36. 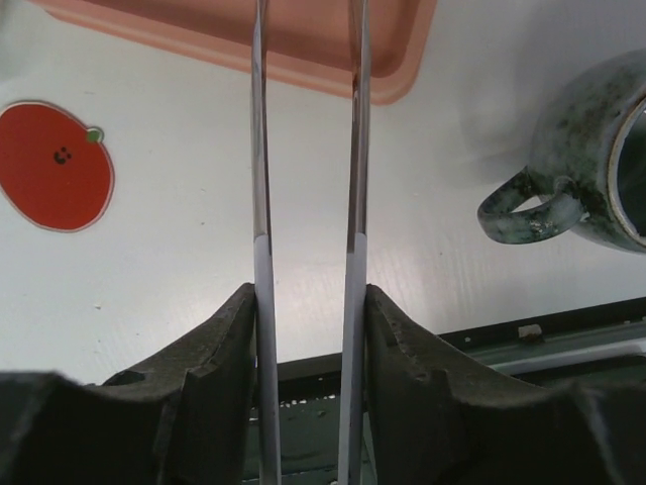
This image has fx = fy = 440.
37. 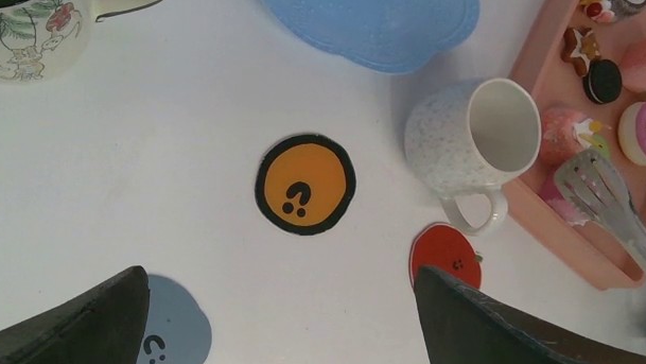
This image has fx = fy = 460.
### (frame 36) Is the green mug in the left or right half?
right

